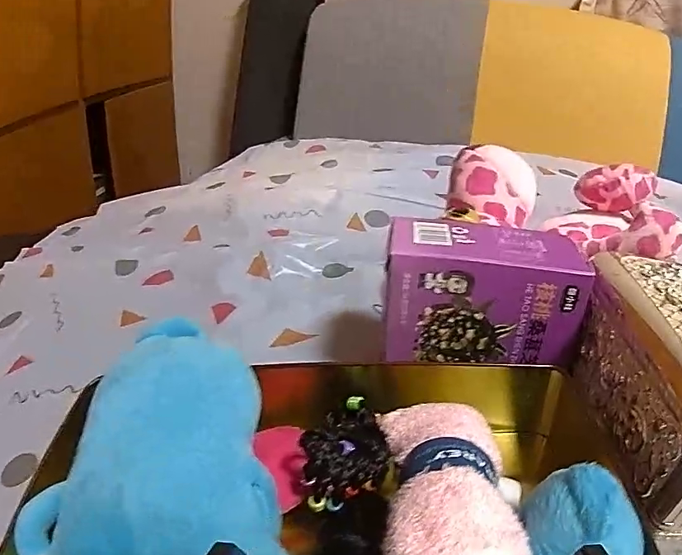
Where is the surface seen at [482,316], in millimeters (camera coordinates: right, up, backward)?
(79, -21, -278)

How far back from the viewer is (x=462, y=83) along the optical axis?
94.0 cm

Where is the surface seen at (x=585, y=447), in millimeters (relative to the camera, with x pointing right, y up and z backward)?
(122, -81, -221)

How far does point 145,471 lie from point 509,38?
999mm

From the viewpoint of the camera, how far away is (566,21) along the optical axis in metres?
0.86

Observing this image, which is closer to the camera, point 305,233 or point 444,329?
point 444,329

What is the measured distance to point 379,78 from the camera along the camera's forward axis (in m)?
0.99

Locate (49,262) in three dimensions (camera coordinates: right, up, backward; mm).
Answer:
(-363, 41, -561)

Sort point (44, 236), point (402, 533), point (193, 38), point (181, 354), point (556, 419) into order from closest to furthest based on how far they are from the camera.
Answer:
point (402, 533)
point (181, 354)
point (556, 419)
point (44, 236)
point (193, 38)

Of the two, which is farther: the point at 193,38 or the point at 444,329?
the point at 193,38

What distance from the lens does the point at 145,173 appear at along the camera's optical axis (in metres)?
1.33

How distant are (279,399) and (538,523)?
0.16 meters

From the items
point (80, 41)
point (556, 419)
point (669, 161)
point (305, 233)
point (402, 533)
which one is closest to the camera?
point (402, 533)

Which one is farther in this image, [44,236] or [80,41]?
[80,41]

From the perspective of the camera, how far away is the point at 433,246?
10.95 inches

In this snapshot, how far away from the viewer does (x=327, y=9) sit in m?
1.02

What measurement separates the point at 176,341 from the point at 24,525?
11.4 centimetres

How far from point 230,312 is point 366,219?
0.764 ft

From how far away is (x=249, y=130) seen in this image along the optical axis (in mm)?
1178

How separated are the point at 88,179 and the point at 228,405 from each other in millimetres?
1128

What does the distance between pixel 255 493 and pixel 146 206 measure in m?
0.60

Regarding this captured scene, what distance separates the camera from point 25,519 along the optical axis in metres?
0.18

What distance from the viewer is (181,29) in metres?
1.32
